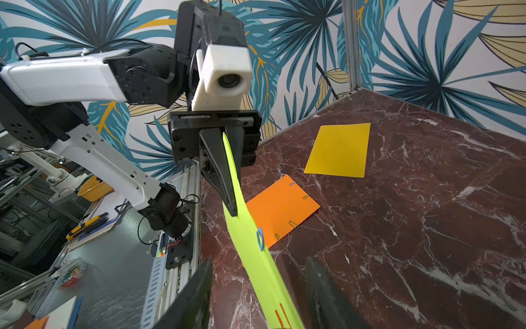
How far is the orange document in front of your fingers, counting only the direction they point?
12.1 inches.
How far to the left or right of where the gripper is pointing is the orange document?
Right by 2.1 inches.
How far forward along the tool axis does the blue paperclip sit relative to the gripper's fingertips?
1.3 inches.
